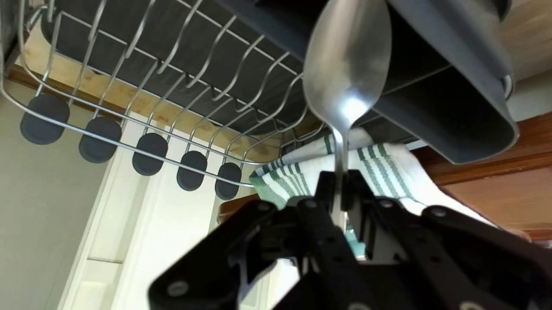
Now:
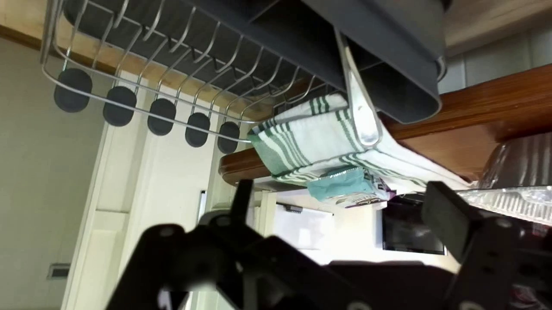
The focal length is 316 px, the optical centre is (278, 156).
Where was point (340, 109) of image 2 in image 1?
[364, 146]
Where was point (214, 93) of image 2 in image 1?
[213, 129]
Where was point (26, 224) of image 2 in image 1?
[15, 273]
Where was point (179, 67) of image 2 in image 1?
[172, 97]
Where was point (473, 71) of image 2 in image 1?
[518, 107]
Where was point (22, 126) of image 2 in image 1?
[26, 168]
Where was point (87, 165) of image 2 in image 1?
[87, 210]
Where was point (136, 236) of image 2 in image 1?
[128, 290]
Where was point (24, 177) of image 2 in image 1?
[20, 220]
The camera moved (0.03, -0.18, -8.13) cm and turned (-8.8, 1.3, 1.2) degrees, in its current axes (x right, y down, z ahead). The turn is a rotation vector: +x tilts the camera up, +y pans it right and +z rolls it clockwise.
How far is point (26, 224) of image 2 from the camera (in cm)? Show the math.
In image 1: (15, 273)
Lens distortion: small
Corrected for the turn = (15, 273) rotated by (8.8, -1.3, -1.2) degrees = (17, 227)
Shift in x = 17 - 26 = -9 px, too small to triangulate
Depth ≈ 224.1 cm
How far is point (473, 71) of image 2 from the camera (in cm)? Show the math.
In image 1: (518, 107)
Lens distortion: small
Corrected for the turn = (518, 107) rotated by (8.8, -1.3, -1.2) degrees = (514, 52)
Shift in x = 514 - 473 = 41 px
Pixels from centre = 514 - 278 = 236 px
Depth = (focal length * move right - pixels from centre * move ahead) / shift = (316 * 0.03 - 236 * (-8.13)) / 41 = (9.48 - (-1918.68)) / 41 = 1928.16 / 41 = 47.0 cm
